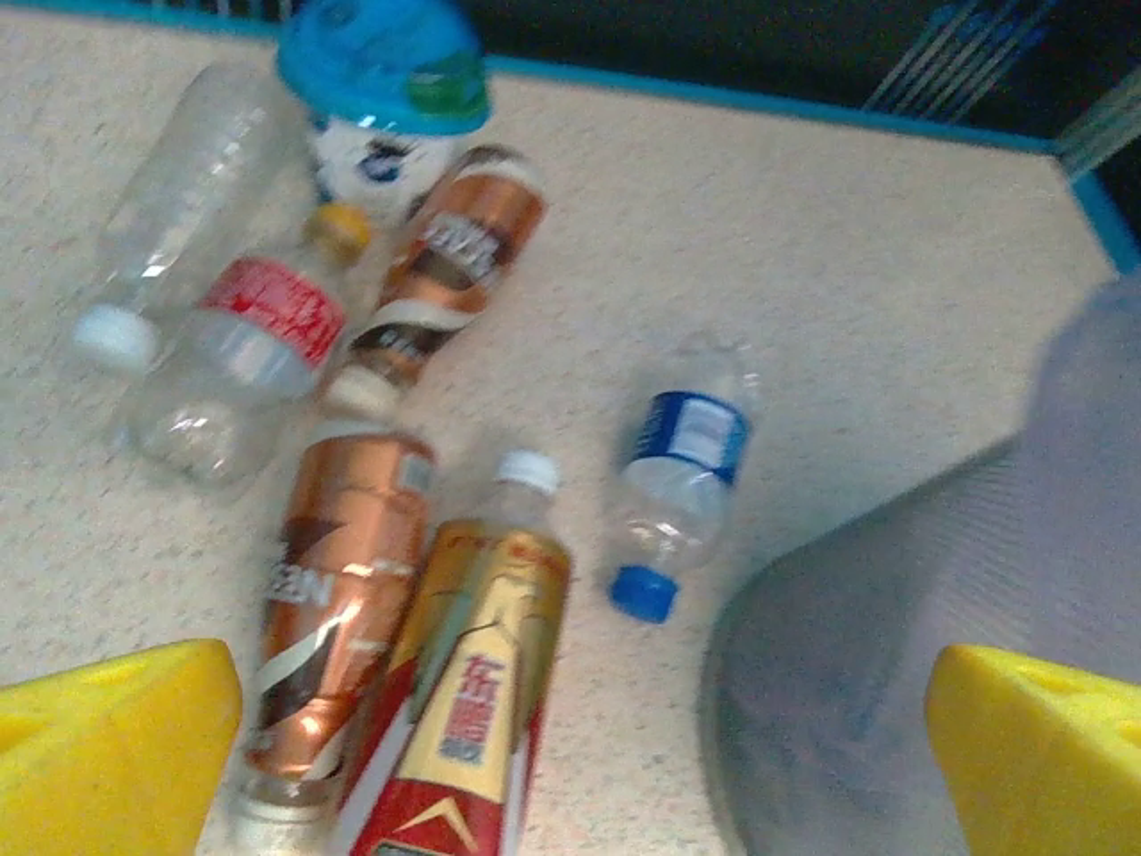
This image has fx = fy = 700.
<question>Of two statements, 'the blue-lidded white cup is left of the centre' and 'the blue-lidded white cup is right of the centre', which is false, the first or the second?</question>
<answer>The second.</answer>
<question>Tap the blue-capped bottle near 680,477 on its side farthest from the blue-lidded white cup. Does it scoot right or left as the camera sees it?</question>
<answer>Left.</answer>
